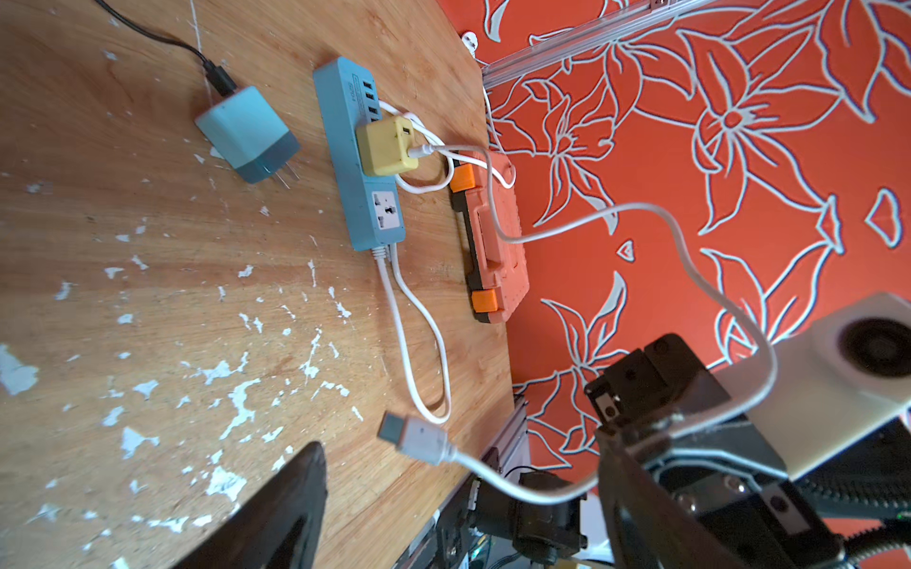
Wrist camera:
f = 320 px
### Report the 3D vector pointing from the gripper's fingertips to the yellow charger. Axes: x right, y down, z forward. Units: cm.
(-6.4, -16.0, 17.5)

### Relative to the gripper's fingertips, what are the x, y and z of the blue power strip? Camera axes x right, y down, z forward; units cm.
(-10.1, -20.7, 18.6)

